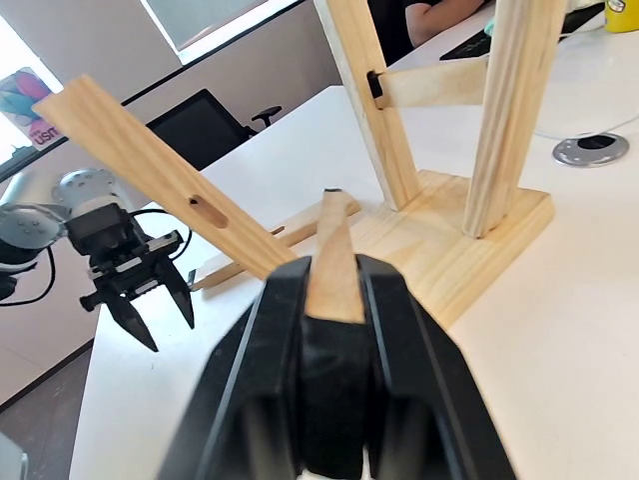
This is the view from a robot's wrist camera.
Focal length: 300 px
[INFO] range offset the surface at (138, 387) behind the surface at (259, 268): 57 mm.
[INFO] range offset the surface at (571, 58) behind the surface at (89, 196): 138 mm.
[INFO] the surface at (19, 205) camera distance: 270 mm.
[INFO] the surface at (295, 115)-the surface at (98, 397) closer to camera: The surface at (98, 397).
